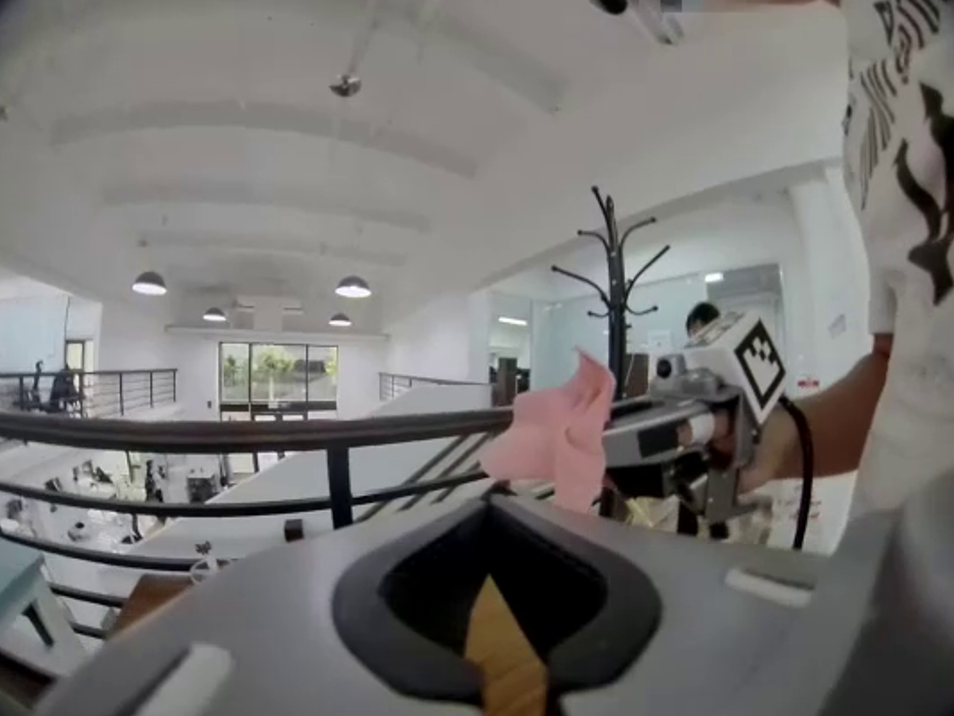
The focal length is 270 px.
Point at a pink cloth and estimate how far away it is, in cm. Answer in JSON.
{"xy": [552, 441], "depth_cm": 18.7}
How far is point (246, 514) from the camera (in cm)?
52.4
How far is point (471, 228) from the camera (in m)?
3.102
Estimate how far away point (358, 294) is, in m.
3.662
